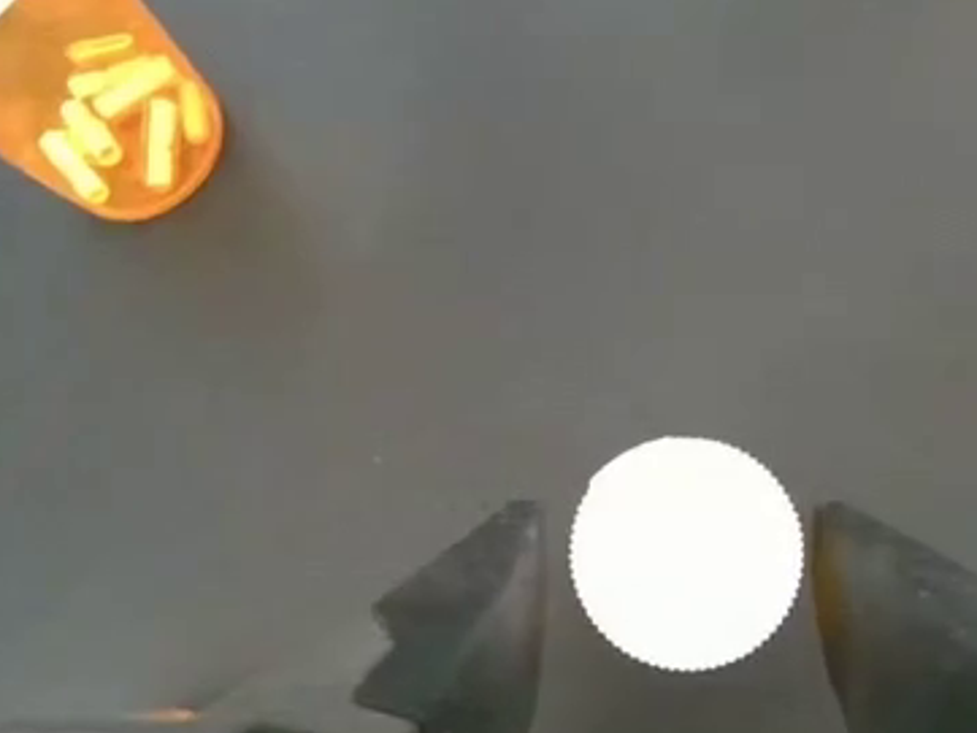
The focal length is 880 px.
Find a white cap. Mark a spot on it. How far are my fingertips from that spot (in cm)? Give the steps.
Where the fingertips would meet: pixel (676, 555), depth ~ 11.0 cm
White cap: pixel (691, 555), depth ~ 10.1 cm
Ahead = object depth - fingertip depth = 10.1 - 11.0 = -0.9 cm
Right of the fingertips ~ 0.1 cm
Down from the fingertips ~ -0.1 cm
Total distance = sqrt(ahead**2 + right**2 + down**2) = sqrt((-0.9)**2 + 0.1**2 + (-0.1)**2) = 0.9 cm
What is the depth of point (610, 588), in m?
0.102
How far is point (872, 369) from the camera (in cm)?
16.7
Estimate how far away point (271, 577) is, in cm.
16.8
